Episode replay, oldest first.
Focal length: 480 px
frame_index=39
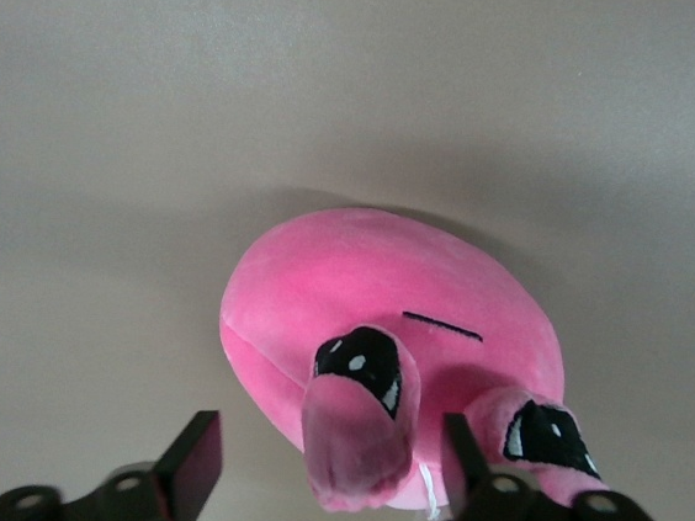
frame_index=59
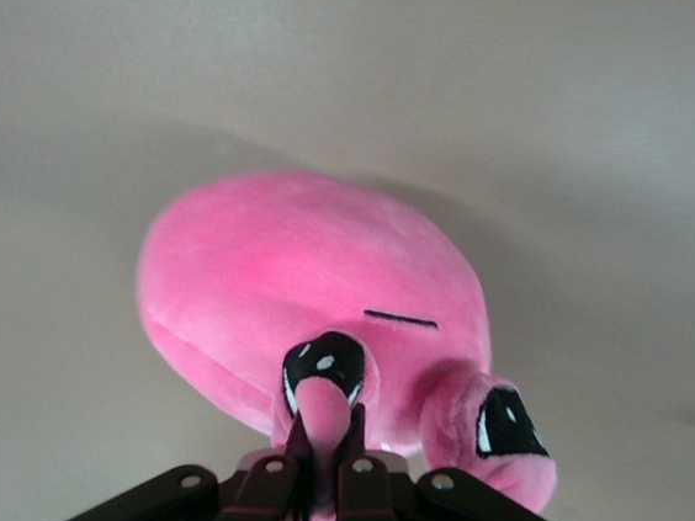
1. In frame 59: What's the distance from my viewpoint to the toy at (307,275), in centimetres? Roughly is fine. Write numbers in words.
twenty-two centimetres
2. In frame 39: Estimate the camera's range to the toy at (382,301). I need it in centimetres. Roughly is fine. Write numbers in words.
nineteen centimetres
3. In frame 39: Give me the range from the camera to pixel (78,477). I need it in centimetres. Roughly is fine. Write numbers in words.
forty centimetres
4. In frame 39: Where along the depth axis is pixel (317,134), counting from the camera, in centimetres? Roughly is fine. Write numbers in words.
thirty centimetres
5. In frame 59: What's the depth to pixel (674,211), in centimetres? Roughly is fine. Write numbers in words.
thirty-eight centimetres
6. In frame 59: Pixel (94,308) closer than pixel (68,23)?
nope
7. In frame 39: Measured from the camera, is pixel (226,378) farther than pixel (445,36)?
yep
